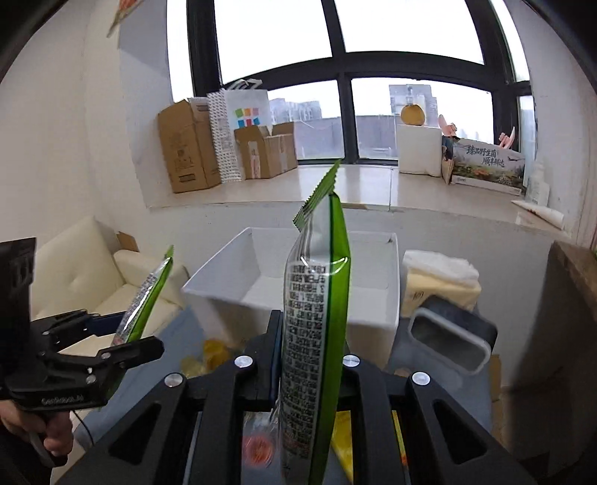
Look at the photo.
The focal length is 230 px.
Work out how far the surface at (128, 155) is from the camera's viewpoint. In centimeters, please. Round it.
69
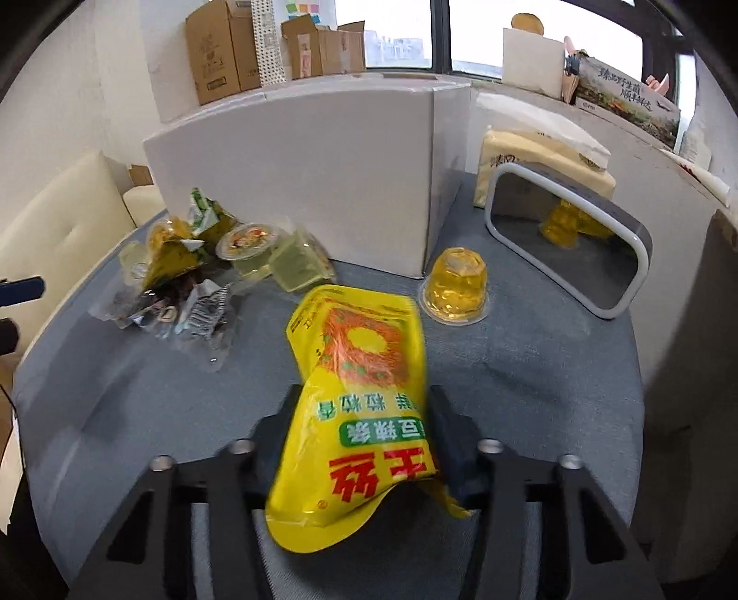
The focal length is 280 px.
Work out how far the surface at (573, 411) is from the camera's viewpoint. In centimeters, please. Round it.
12
